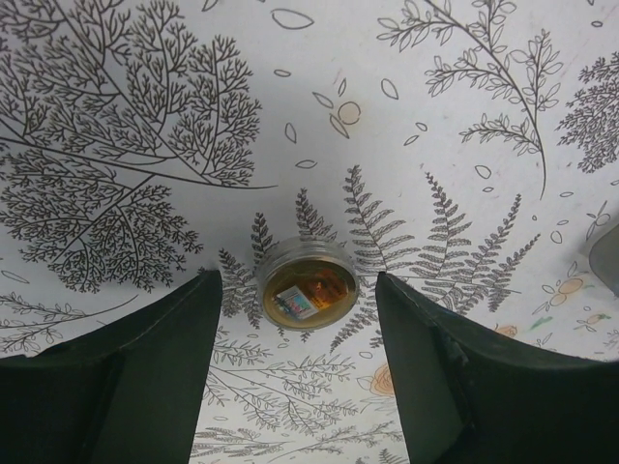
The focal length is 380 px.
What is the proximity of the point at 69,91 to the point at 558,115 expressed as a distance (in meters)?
0.156

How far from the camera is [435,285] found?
0.570 ft

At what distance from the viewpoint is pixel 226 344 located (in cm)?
17.5

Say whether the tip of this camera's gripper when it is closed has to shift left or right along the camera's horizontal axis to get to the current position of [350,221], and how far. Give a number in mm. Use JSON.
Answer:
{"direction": "right", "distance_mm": 20}

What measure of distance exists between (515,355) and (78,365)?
75 mm

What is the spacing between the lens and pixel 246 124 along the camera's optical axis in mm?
116

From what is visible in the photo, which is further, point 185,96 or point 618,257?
point 618,257

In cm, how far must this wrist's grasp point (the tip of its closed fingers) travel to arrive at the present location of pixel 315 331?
4.1

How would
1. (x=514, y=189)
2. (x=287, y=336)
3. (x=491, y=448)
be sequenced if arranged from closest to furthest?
1. (x=491, y=448)
2. (x=514, y=189)
3. (x=287, y=336)

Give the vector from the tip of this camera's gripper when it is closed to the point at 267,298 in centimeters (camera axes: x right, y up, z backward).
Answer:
(-1.1, -0.5, 1.0)

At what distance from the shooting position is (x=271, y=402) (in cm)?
21.0

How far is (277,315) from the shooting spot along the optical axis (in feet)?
0.472

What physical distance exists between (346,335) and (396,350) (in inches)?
2.69

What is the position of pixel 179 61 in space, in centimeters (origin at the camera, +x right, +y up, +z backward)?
(-3.3, 4.8, -10.3)

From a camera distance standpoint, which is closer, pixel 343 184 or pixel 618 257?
pixel 343 184

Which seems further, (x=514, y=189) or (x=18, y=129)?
(x=514, y=189)

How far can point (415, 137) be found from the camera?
0.128 metres

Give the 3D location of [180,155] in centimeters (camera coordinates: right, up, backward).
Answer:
(-3.8, 2.5, -11.8)

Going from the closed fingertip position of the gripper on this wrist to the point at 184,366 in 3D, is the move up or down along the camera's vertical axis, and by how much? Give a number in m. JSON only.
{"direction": "down", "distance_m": 0.018}

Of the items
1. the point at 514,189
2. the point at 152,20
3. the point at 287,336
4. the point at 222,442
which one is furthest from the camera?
the point at 222,442

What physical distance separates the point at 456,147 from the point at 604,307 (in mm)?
155

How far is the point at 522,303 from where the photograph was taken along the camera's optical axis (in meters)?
0.193

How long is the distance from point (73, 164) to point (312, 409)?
0.180 metres

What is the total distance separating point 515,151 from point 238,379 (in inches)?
6.36

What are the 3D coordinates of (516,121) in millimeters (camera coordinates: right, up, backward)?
(75, 40, -130)

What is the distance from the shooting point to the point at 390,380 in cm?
21.6

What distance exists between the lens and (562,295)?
0.195 meters
